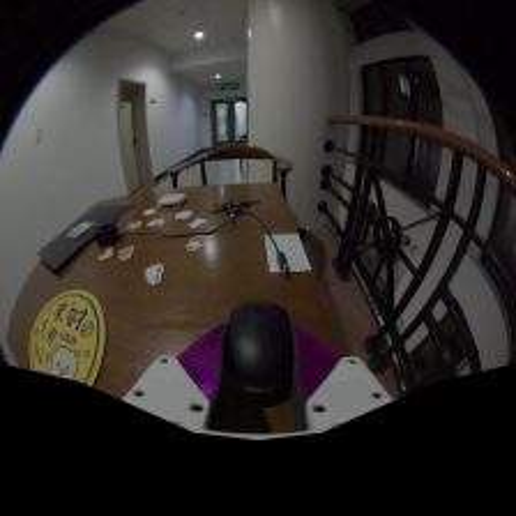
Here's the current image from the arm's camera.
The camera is 18.5 centimetres above the table.
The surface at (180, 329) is 0.0 centimetres above the table.
